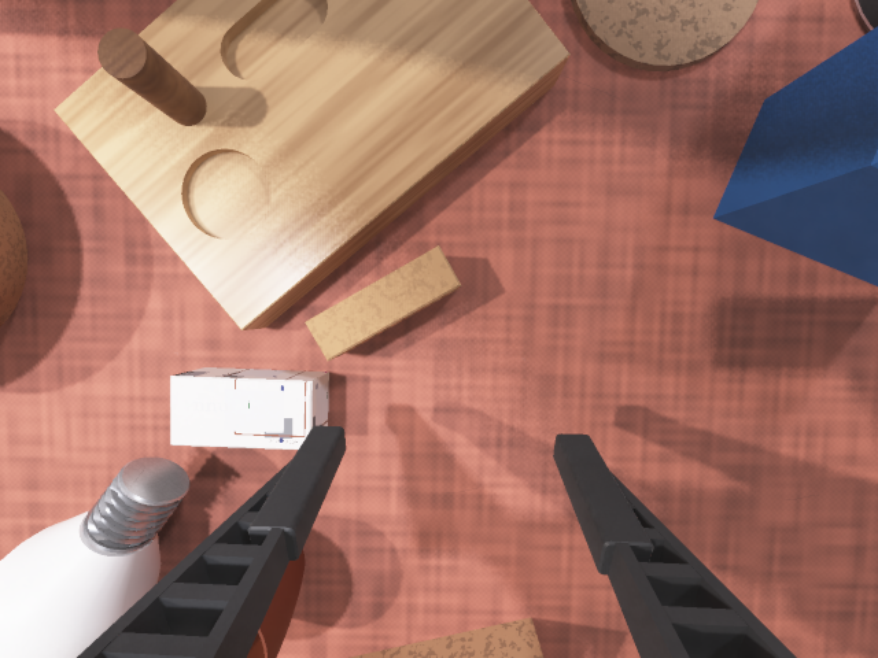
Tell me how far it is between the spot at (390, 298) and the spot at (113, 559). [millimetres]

144

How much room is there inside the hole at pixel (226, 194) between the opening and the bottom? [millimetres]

3

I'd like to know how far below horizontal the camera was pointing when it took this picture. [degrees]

87

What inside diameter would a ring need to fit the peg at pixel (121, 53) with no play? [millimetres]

16

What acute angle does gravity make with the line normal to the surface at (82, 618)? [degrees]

50

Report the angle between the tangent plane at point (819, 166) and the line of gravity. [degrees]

0

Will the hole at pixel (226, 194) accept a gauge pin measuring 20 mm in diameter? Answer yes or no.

Yes.

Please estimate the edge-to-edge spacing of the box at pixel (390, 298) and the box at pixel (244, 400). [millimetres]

11

